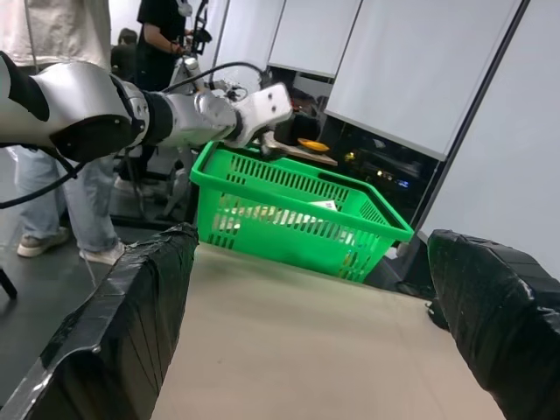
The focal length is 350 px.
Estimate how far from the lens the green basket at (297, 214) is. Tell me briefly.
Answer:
Maybe 60.5 cm.
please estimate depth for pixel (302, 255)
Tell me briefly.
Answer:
Depth: 63.5 cm.
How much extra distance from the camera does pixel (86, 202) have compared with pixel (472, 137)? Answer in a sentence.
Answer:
It's 23.4 cm farther away.
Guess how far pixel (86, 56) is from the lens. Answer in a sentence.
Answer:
It's roughly 105.8 cm from the lens.
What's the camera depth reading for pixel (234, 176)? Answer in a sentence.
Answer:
The depth is 83.1 cm.
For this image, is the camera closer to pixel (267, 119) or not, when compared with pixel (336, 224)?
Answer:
yes
